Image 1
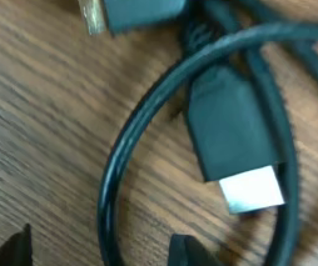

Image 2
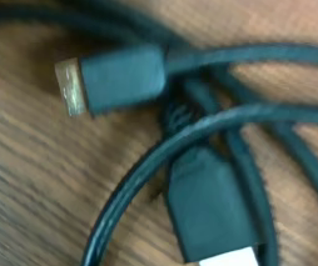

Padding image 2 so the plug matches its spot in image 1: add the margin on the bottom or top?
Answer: bottom
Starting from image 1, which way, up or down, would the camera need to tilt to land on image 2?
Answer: up
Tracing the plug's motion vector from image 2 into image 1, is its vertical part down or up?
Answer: up
